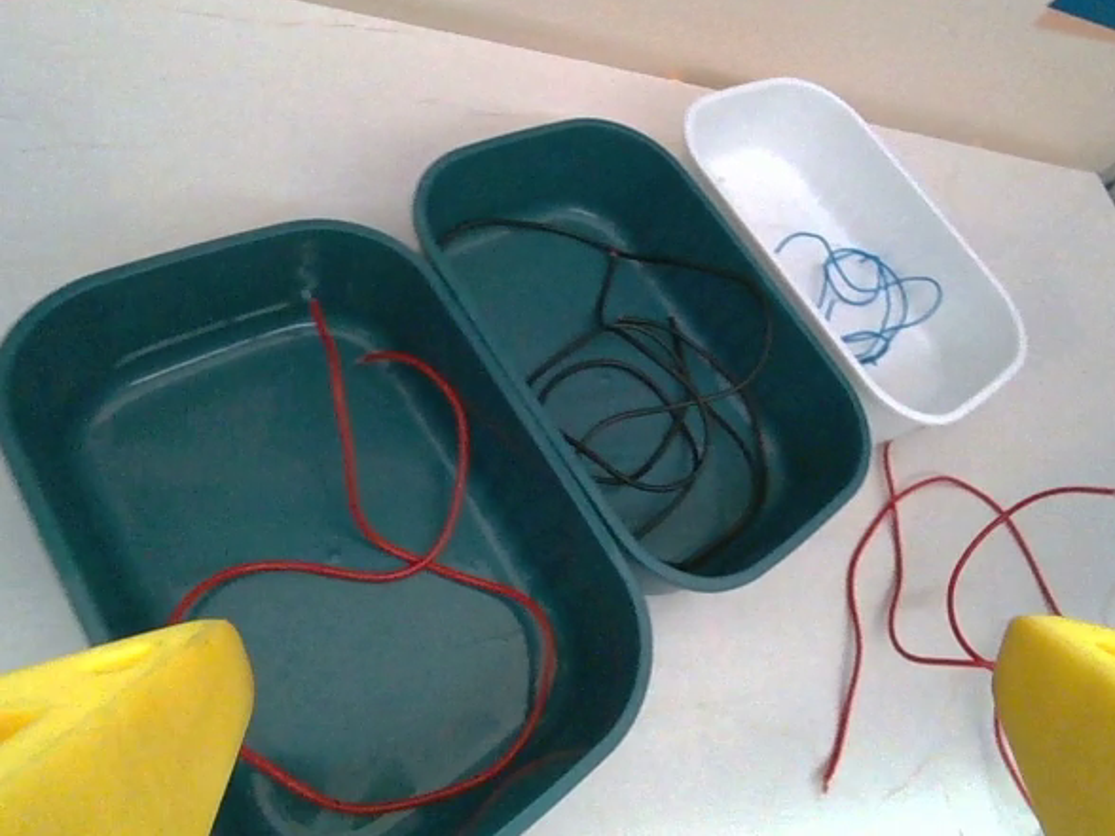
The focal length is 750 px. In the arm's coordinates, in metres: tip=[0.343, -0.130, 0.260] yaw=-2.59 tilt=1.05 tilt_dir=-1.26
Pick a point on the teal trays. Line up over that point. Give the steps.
Teal trays: pixel (550, 135)
Where the gripper would land: (377, 779)
Gap right in the image ≈ 0.033 m
Gap up in the image ≈ 0.297 m
Image right, in the arm's axes = (cos(yaw), sin(yaw)) = (cos(-2.59), sin(-2.59)) = (-0.852, -0.524)
Image up, in the arm's axes = (-sin(yaw), cos(yaw)) = (0.524, -0.852)
Move = gap right × image right + gap up × image up = 0.033 × (-0.852, -0.524) + 0.297 × (0.524, -0.852) = (0.128, -0.270) m
Goal = tip + move = (0.343, -0.130) + (0.128, -0.270) = (0.471, -0.400) m
Length of the move = √(0.128² + (-0.270)²) = 0.299 m
Lined up before moving (within 0.02 m)? 0.299 ≥ 0.02, so no
